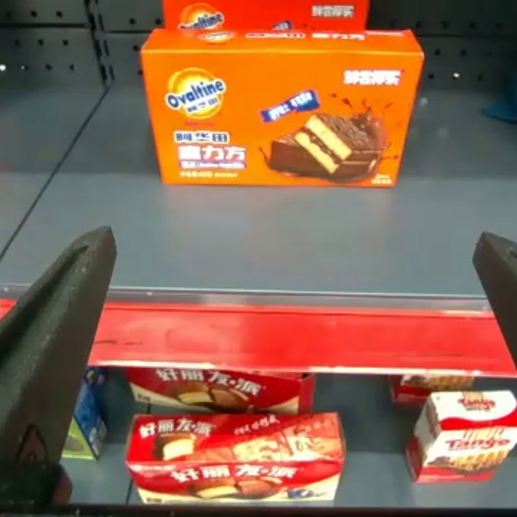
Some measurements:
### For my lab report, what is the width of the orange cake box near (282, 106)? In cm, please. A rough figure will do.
11 centimetres

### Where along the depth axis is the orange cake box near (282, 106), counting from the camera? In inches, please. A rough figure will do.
13 inches

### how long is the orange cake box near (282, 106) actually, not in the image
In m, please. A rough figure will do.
0.19 metres

